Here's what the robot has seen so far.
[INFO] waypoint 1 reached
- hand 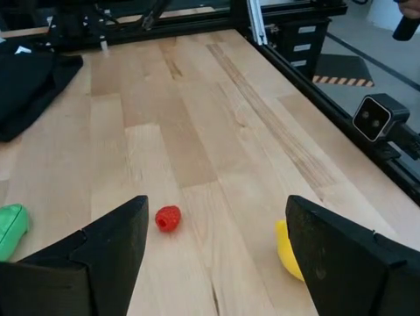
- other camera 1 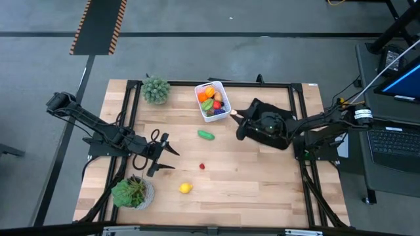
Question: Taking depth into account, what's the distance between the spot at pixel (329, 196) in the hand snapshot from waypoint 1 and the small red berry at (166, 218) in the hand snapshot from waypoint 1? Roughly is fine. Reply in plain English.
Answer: The spot at pixel (329, 196) in the hand snapshot from waypoint 1 and the small red berry at (166, 218) in the hand snapshot from waypoint 1 sit about 17 cm from each other.

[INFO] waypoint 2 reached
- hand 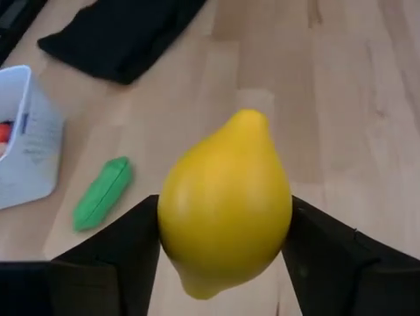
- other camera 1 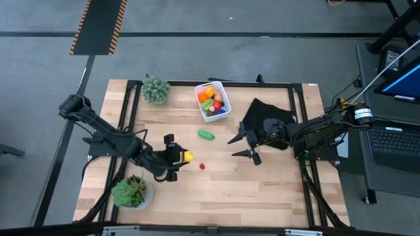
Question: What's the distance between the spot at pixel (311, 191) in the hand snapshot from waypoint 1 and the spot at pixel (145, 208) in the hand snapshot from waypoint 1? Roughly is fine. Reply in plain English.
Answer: The estimated distance from the spot at pixel (145, 208) in the hand snapshot from waypoint 1 to the spot at pixel (311, 191) in the hand snapshot from waypoint 1 is 25 cm.

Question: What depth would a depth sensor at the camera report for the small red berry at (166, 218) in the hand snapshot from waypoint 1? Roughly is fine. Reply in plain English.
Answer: The small red berry at (166, 218) in the hand snapshot from waypoint 1 appears at a camera distance of 26 cm.

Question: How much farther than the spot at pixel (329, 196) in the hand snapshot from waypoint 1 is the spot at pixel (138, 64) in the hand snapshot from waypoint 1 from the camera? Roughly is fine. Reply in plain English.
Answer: From the viewpoint, the spot at pixel (138, 64) in the hand snapshot from waypoint 1 is farther than the spot at pixel (329, 196) in the hand snapshot from waypoint 1 by approximately 22 cm.

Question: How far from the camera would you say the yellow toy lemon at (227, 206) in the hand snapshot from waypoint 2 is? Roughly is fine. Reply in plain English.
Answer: The distance between the camera and the yellow toy lemon at (227, 206) in the hand snapshot from waypoint 2 comes out to 8 cm.

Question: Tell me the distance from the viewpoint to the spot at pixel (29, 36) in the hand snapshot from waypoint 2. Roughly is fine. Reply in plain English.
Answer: The spot at pixel (29, 36) in the hand snapshot from waypoint 2 has a depth from the camera of 52 cm.

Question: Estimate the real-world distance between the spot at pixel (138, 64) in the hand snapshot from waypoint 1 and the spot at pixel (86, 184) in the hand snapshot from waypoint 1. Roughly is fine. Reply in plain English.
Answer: A string stretched from the spot at pixel (138, 64) in the hand snapshot from waypoint 1 to the spot at pixel (86, 184) in the hand snapshot from waypoint 1 would measure 30 cm.

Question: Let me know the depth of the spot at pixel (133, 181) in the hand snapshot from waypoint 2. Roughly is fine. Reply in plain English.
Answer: By my estimate, the spot at pixel (133, 181) in the hand snapshot from waypoint 2 is 31 cm from the camera.

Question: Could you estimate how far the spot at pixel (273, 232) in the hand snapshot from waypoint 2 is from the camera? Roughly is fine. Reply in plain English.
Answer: Relative to the camera, the spot at pixel (273, 232) in the hand snapshot from waypoint 2 sits at a depth of 8 cm.

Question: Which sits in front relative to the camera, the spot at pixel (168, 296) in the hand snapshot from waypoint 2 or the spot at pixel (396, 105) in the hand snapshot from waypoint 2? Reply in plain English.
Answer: Looking at the spot at pixel (168, 296) in the hand snapshot from waypoint 2 and the spot at pixel (396, 105) in the hand snapshot from waypoint 2, what sits nearer the lens is the spot at pixel (168, 296) in the hand snapshot from waypoint 2.

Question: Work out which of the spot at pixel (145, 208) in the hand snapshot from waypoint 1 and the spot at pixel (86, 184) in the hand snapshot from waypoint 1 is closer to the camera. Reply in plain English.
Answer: The nearer to the camera, of the spot at pixel (145, 208) in the hand snapshot from waypoint 1 and the spot at pixel (86, 184) in the hand snapshot from waypoint 1, is the spot at pixel (145, 208) in the hand snapshot from waypoint 1.

